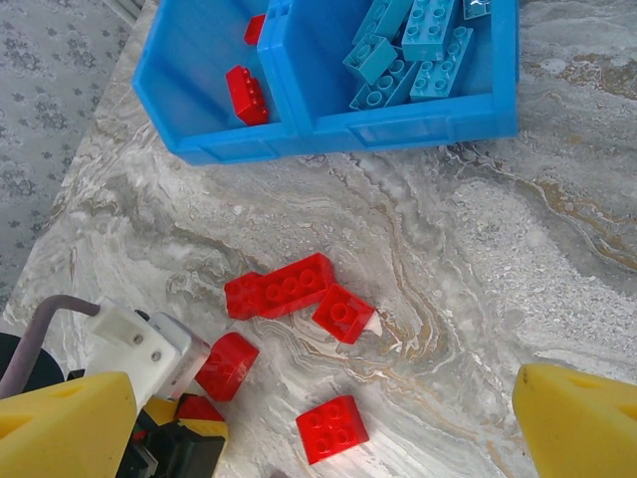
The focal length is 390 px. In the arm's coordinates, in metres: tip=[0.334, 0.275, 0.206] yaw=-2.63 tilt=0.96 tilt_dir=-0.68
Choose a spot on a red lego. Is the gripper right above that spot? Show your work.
Red lego: pixel (330, 428)
Spot straight below the gripper: (462, 400)
Error right in the picture ≈ -0.084 m
Error up in the picture ≈ -0.015 m
Picture right, in the arm's axes = (cos(yaw), sin(yaw)) = (cos(-2.63), sin(-2.63)) = (-0.872, -0.490)
Picture up, in the arm's axes = (-sin(yaw), cos(yaw)) = (0.490, -0.872)
Move = error right × picture right + error up × picture up = -0.084 × (-0.872, -0.490) + (-0.015) × (0.490, -0.872) = (0.066, 0.054) m
Goal = tip + move = (0.334, 0.275) + (0.066, 0.054) = (0.400, 0.329) m
Distance to move = √(0.066² + 0.054²) = 0.085 m
Lined up (within 0.02 m)? 0.085 ≥ 0.02, so no
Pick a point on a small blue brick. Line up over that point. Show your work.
Small blue brick: pixel (374, 54)
Spot straight below the gripper: (462, 400)
Error right in the picture ≈ -0.016 m
Error up in the picture ≈ 0.252 m
Picture right, in the arm's axes = (cos(yaw), sin(yaw)) = (cos(-2.63), sin(-2.63)) = (-0.872, -0.490)
Picture up, in the arm's axes = (-sin(yaw), cos(yaw)) = (0.490, -0.872)
Move = error right × picture right + error up × picture up = -0.016 × (-0.872, -0.490) + 0.252 × (0.490, -0.872) = (0.137, -0.212) m
Goal = tip + move = (0.334, 0.275) + (0.137, -0.212) = (0.471, 0.063) m
Distance to move = √(0.137² + (-0.212)²) = 0.252 m
Lined up before the move (within 0.02 m)? 0.252 ≥ 0.02, so no
